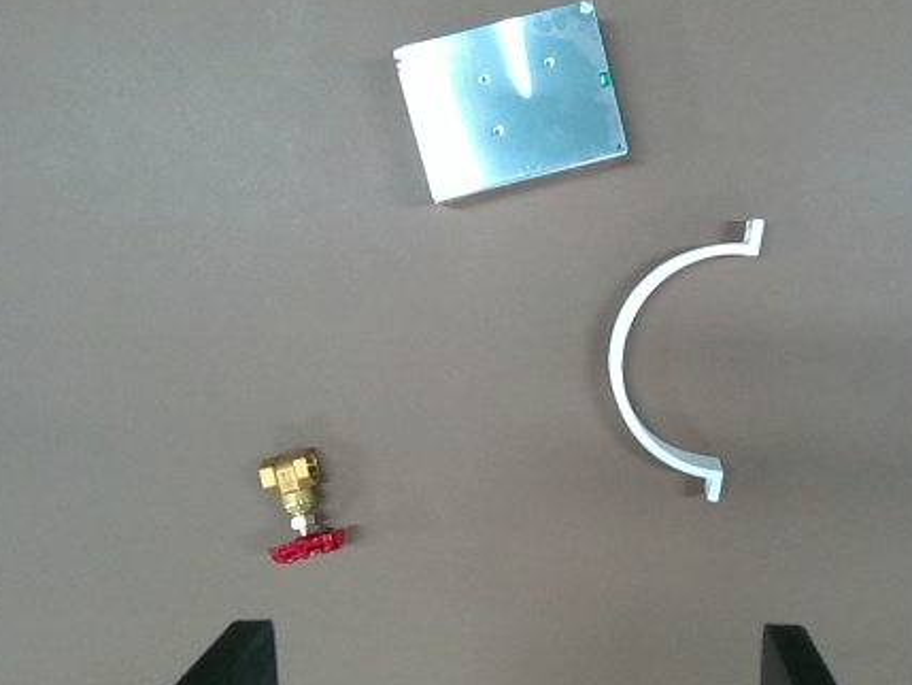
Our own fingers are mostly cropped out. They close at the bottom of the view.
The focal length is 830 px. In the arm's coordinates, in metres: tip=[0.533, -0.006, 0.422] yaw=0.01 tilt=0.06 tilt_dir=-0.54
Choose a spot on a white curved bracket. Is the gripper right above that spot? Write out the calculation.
White curved bracket: pixel (702, 466)
Going straight down, the gripper lands at: (527, 375)
Gap right in the picture ≈ 0.121 m
Gap up in the picture ≈ -0.065 m
Picture right, in the arm's axes = (cos(yaw), sin(yaw)) = (cos(0.01), sin(0.01)) = (1.000, 0.010)
Picture up, in the arm's axes = (-sin(yaw), cos(yaw)) = (-0.010, 1.000)
Move = gap right × picture right + gap up × picture up = 0.121 × (1.000, 0.010) + (-0.065) × (-0.010, 1.000) = (0.122, -0.064) m
New position = tip + move = (0.533, -0.006) + (0.122, -0.064) = (0.655, -0.070) m
Distance to move = √(0.122² + (-0.064)²) = 0.138 m
Lined up (within 0.02 m)? 0.138 ≥ 0.02, so no
